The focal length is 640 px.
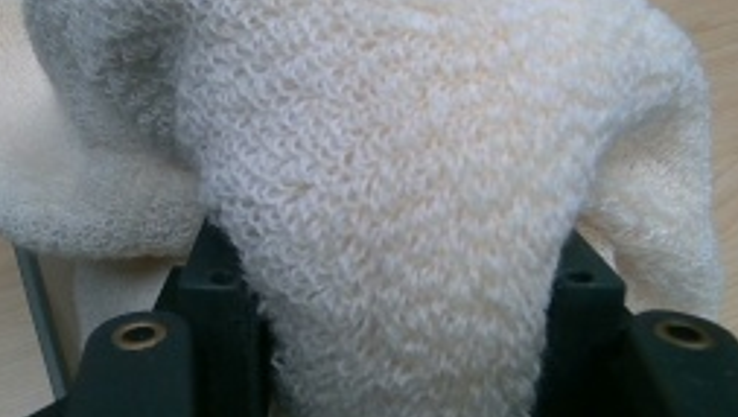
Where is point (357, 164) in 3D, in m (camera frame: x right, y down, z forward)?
(-0.002, -0.005, 0.074)

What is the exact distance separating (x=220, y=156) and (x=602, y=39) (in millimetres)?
51

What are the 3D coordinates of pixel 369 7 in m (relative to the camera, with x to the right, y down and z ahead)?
(0.000, -0.024, 0.077)

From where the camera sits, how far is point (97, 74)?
0.292 feet

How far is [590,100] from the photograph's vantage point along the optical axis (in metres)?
0.08

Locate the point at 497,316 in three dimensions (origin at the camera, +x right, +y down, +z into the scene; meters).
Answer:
(0.015, 0.012, 0.075)

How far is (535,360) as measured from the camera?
78 mm

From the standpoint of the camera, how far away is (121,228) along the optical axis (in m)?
0.10

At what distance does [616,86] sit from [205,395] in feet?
0.21

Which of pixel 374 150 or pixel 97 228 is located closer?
pixel 374 150

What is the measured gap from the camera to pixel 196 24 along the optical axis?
79 mm

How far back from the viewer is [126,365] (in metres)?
0.06

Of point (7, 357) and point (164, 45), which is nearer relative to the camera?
point (164, 45)

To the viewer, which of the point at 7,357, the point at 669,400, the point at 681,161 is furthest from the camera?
the point at 7,357

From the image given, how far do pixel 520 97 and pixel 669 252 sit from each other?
0.122 ft

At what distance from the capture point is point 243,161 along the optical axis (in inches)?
3.04

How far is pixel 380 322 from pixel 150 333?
0.03 meters

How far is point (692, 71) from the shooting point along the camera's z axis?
91 millimetres

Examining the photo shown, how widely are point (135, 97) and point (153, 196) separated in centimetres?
1.7

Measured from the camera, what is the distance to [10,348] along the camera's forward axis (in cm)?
30.3

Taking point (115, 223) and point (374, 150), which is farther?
point (115, 223)

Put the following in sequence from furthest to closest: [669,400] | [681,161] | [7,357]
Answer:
1. [7,357]
2. [681,161]
3. [669,400]
